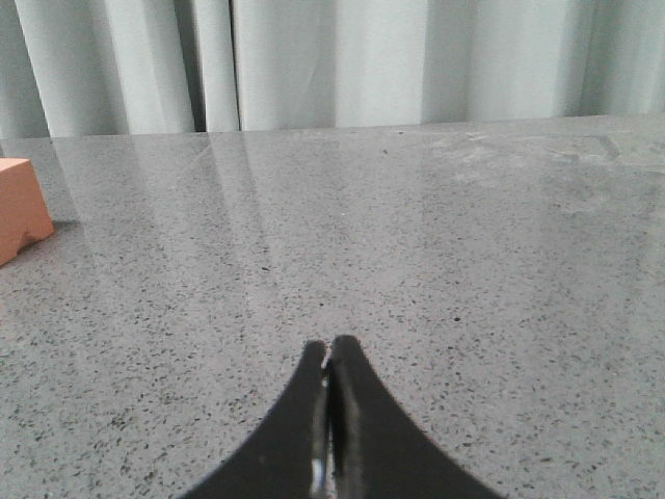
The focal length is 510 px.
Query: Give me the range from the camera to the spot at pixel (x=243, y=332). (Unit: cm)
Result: about 27.2 centimetres
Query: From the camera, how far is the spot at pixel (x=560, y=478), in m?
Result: about 0.183 metres
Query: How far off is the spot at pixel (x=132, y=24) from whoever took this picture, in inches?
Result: about 23.8 inches
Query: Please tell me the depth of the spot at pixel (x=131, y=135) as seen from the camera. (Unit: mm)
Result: about 673 millimetres
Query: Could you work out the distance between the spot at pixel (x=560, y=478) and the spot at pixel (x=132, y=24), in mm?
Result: about 622 millimetres
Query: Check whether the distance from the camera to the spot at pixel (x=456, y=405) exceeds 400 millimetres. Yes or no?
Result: no
